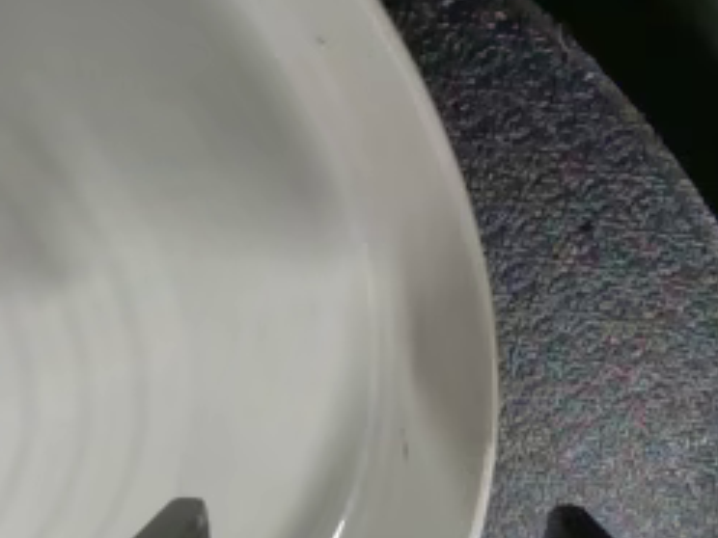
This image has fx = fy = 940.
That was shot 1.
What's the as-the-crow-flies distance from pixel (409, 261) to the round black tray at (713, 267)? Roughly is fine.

4cm.

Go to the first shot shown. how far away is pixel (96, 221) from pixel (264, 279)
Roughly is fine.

2cm.

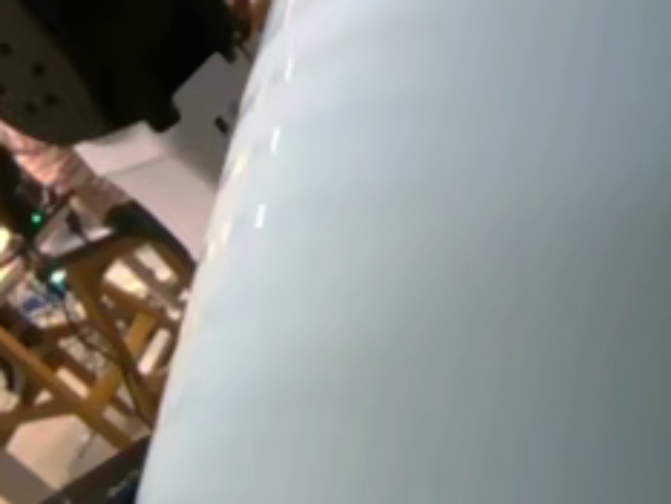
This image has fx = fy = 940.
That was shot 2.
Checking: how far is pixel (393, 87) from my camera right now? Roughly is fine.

7cm.

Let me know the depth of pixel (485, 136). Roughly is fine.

7cm.

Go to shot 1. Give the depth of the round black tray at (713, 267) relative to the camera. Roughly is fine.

13cm.

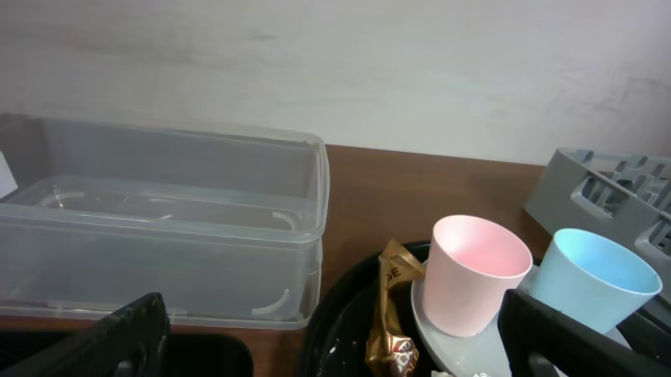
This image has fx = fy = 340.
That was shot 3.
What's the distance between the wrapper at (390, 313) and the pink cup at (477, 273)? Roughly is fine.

8cm.

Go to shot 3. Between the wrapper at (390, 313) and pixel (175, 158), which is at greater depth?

Pixel (175, 158).

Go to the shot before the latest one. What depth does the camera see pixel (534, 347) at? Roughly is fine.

6cm.

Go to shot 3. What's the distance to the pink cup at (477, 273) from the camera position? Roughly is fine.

25cm.

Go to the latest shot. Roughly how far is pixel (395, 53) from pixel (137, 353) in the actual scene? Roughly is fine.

57cm.

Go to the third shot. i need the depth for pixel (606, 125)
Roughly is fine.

66cm.

